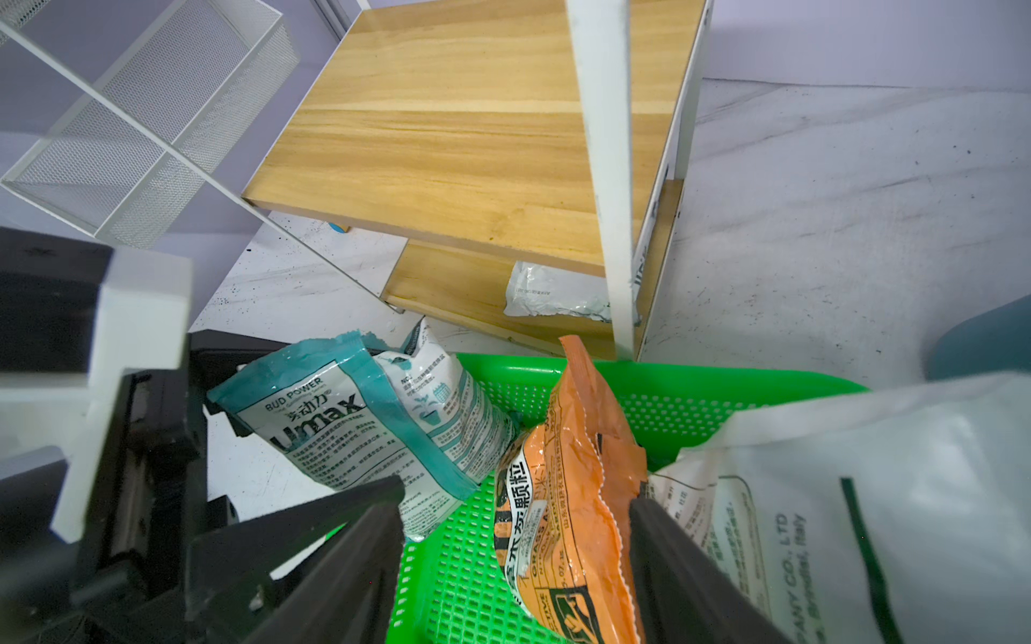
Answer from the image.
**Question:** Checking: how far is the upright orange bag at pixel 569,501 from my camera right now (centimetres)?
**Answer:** 18.0 centimetres.

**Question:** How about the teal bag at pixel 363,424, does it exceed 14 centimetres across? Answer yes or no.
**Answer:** No.

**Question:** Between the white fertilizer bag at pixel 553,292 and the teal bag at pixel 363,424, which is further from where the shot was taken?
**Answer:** The white fertilizer bag.

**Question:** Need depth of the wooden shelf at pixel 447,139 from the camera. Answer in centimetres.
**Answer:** 22.3 centimetres.

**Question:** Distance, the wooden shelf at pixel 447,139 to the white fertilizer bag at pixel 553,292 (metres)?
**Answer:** 0.152 metres.

